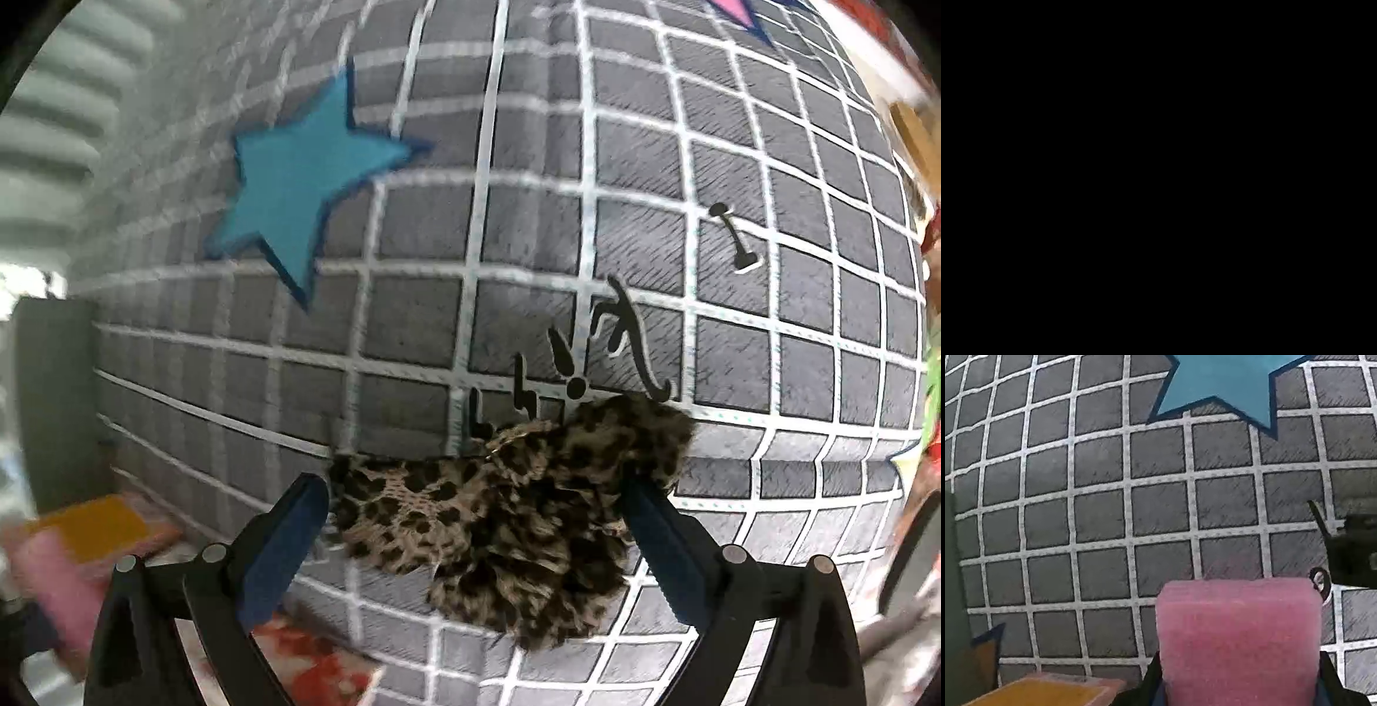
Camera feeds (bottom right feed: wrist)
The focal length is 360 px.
[request] Depth estimate for the pink sponge at (1241, 676), please.
[reply] I'd say 3.6 inches.
[request] Depth estimate for the spot at (1019, 459), please.
[reply] I'd say 10.4 inches.
[request] Depth estimate for the spot at (1239, 680), please.
[reply] I'd say 3.6 inches.
[request] Depth estimate for the spot at (1358, 630), please.
[reply] I'd say 7.6 inches.
[request] Depth estimate for the spot at (1033, 420), please.
[reply] I'd say 10.5 inches.
